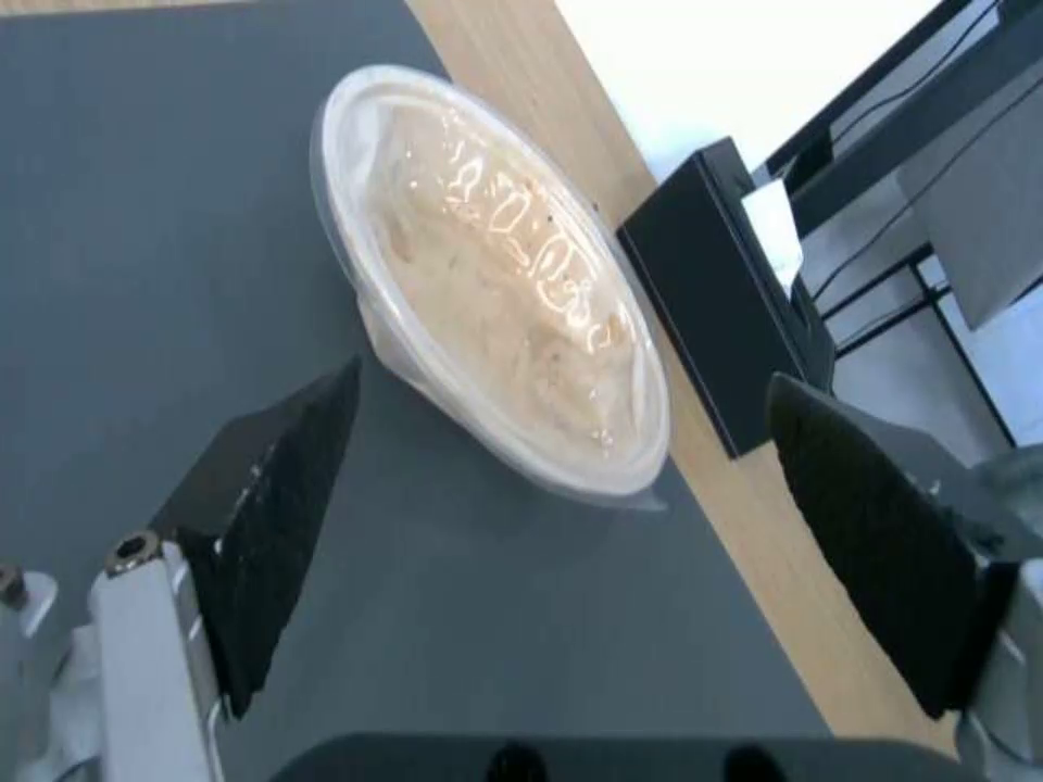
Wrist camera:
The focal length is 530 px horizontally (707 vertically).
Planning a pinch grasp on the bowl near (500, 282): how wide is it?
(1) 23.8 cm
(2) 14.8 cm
2
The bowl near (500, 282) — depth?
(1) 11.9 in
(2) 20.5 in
1
